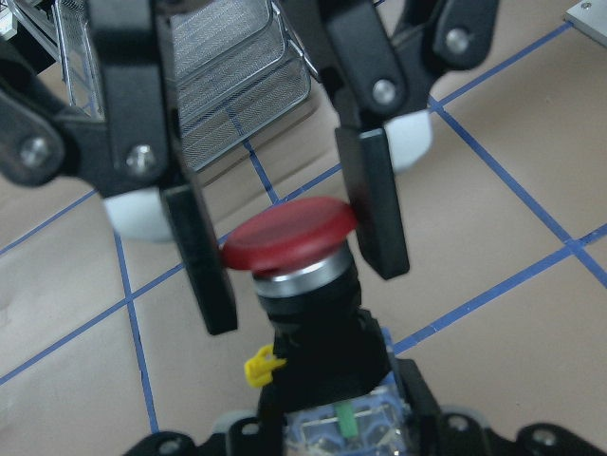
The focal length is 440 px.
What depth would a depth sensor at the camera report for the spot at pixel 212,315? Depth: 10.8 cm.
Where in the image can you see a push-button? 288,233
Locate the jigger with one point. I'd need a view that shows the jigger, and this one doesn't.
